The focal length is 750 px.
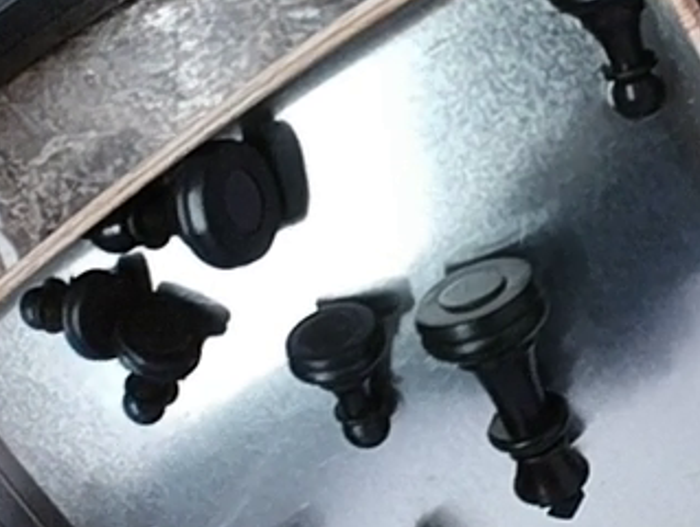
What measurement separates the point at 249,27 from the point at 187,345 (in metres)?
0.05

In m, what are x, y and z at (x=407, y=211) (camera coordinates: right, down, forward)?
(0.009, -0.008, 0.116)

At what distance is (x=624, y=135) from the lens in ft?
0.34

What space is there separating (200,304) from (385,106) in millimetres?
48

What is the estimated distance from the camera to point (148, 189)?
4.54 inches

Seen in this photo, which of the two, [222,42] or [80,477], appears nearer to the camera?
[222,42]

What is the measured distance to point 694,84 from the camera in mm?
99

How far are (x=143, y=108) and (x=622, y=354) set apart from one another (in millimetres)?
89

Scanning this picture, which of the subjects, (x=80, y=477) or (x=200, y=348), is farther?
(x=80, y=477)

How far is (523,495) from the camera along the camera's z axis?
0.377 ft

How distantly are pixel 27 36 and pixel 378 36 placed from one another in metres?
0.06

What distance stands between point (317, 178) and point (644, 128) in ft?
0.17

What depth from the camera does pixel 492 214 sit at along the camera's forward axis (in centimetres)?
11.3

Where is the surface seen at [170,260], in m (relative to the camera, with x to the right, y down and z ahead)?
(-0.031, 0.000, 0.129)

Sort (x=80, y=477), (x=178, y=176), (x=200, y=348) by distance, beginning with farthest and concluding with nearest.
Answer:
(x=80, y=477)
(x=200, y=348)
(x=178, y=176)

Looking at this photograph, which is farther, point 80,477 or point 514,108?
point 80,477

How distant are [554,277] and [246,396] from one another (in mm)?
59

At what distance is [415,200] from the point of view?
11.5cm

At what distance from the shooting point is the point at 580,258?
0.11 metres

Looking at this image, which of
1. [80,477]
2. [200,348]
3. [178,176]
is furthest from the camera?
[80,477]

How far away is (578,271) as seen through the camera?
0.371 ft

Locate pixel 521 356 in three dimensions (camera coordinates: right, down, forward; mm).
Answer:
(24, 13, 105)

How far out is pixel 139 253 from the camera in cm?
13.0
